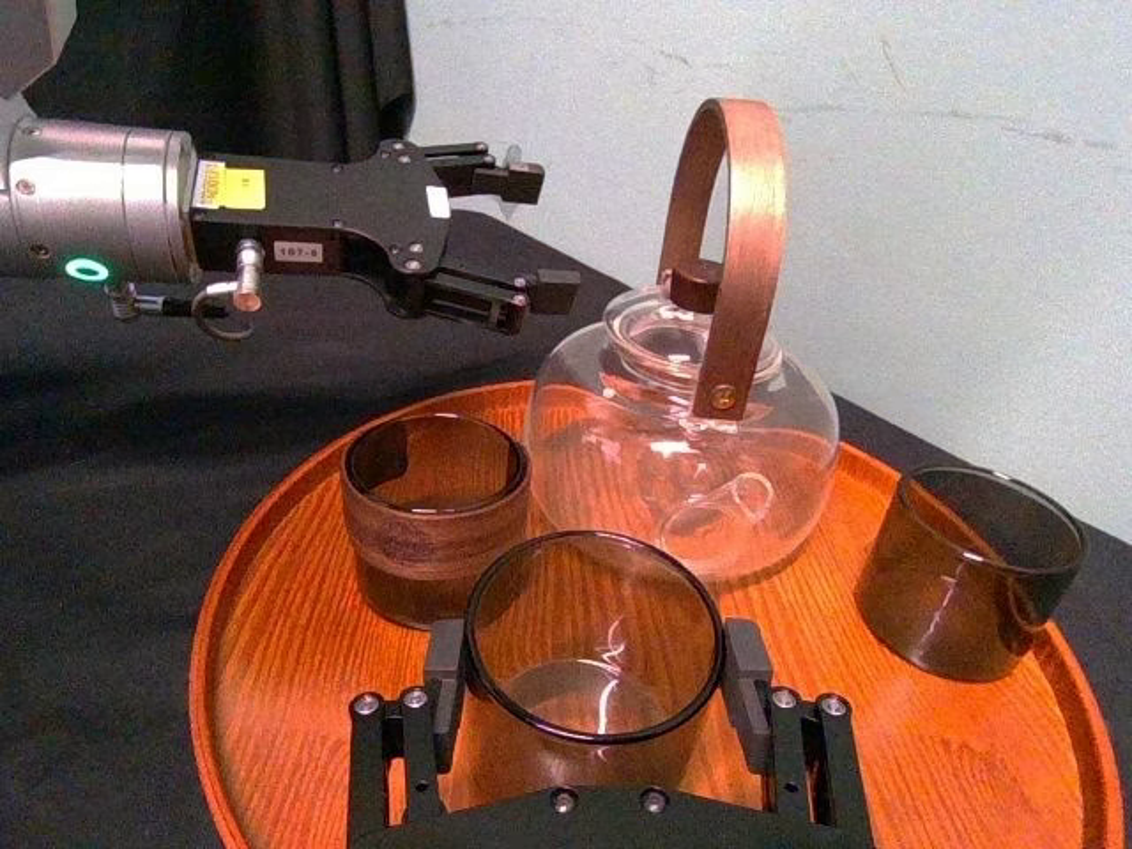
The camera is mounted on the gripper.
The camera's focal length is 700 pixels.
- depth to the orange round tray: 10.2 in
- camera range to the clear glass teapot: 10.8 in
